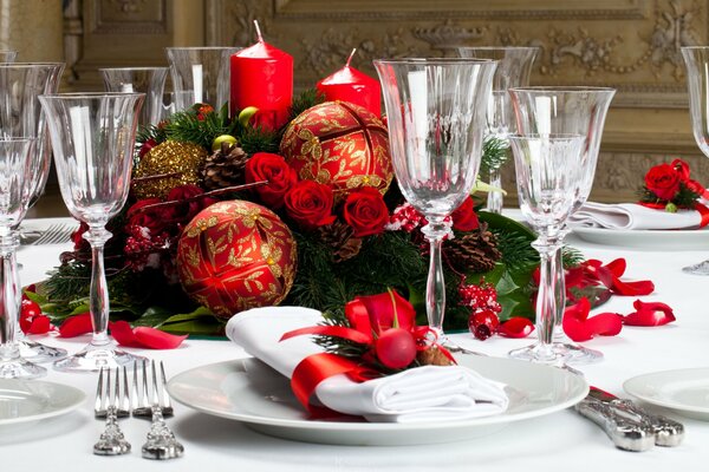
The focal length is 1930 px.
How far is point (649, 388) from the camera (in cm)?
131.4
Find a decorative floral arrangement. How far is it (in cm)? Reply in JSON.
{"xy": [285, 228], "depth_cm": 156.7}
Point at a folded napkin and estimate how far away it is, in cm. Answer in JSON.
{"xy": [376, 392], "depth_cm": 119.8}
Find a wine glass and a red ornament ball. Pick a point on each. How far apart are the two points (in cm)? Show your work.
Wine glass: at (436, 144), depth ≈ 143.1 cm
Red ornament ball: at (236, 257), depth ≈ 154.6 cm
Gap in the image plane ≈ 17.7 cm
Depth gap = 154.6 - 143.1 = 11.5 cm
Straight-line distance = sqrt(gap in the image plane^2 + depth gap^2) = sqrt(17.7^2 + 11.5^2) = 21.1 cm
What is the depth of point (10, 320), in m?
1.424
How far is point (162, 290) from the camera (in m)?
1.639
